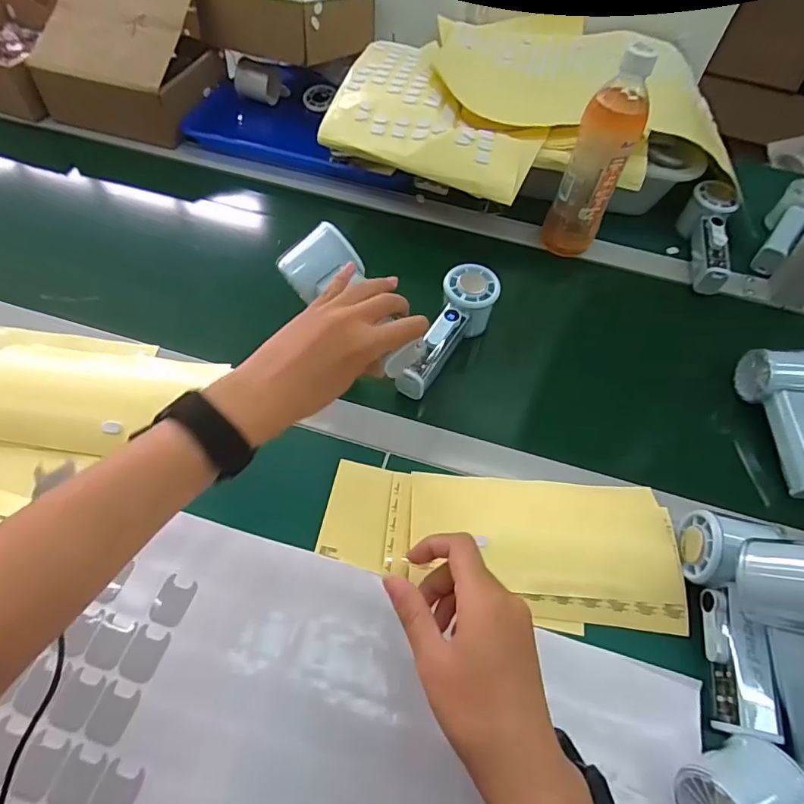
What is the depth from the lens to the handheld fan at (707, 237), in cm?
62.5
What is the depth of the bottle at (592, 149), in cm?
55.5
